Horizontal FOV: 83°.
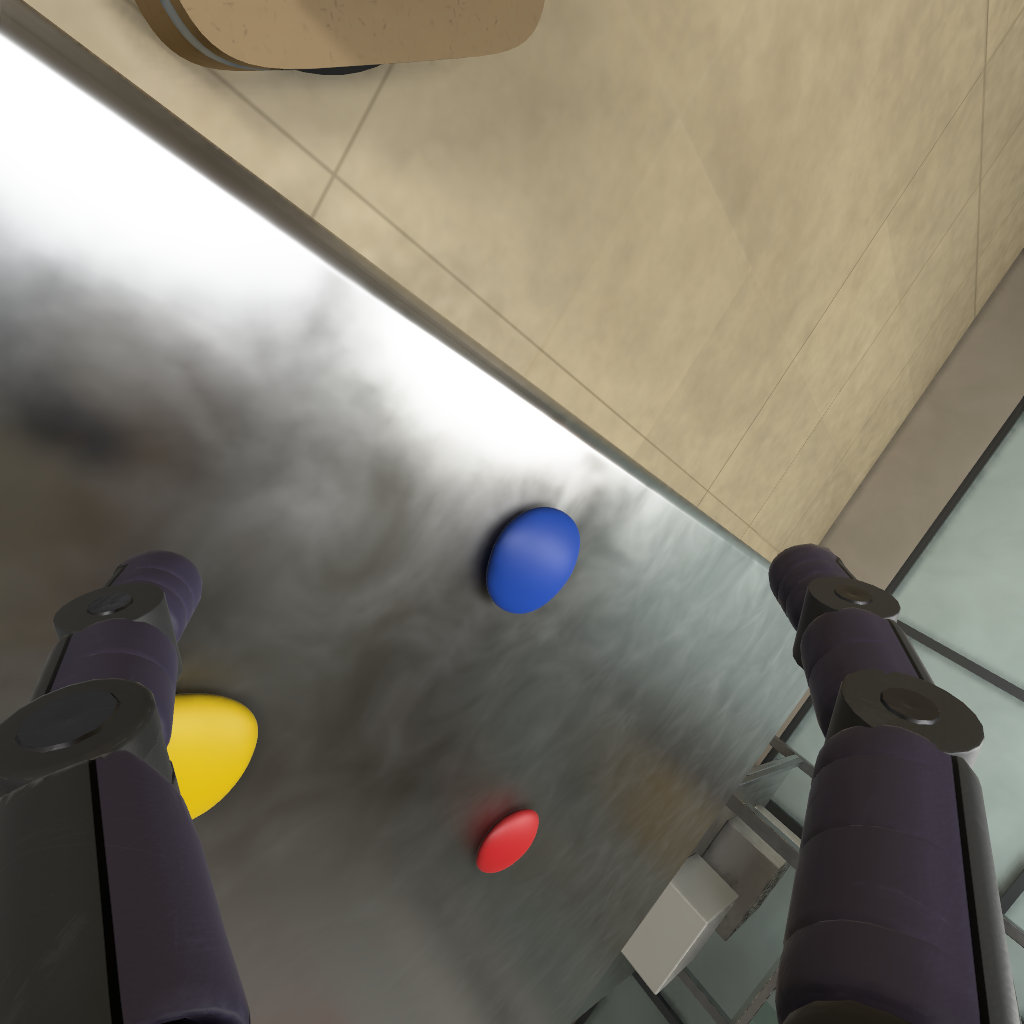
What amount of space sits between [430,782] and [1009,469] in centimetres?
403.6

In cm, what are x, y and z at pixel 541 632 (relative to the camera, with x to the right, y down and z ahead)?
(1.7, 6.8, 32.7)

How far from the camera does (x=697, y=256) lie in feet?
5.20

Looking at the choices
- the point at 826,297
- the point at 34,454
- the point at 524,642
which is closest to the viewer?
the point at 34,454

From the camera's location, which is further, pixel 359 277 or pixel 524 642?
pixel 524 642

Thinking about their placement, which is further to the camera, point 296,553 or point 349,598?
point 349,598

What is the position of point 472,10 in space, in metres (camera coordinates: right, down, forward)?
(-0.052, -0.656, 0.755)

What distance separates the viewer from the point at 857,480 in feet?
11.54

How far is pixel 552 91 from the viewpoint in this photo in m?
1.09

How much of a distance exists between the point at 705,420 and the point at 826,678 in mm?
2064

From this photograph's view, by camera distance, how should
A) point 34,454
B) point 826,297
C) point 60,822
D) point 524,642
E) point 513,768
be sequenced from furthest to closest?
1. point 826,297
2. point 513,768
3. point 524,642
4. point 34,454
5. point 60,822

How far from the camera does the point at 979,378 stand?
3.36 meters

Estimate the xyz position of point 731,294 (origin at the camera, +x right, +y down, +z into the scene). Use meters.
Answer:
(0.673, -0.667, 1.769)

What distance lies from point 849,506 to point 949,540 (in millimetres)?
534

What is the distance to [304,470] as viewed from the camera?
18.5 centimetres

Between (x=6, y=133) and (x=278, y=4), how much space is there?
28.60 inches

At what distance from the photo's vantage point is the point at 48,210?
0.12m

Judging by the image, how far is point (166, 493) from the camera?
6.37 inches

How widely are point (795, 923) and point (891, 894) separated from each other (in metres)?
0.01

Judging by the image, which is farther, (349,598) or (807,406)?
(807,406)

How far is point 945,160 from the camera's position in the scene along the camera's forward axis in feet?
7.35

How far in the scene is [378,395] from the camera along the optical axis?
189 mm

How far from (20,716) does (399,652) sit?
0.18m
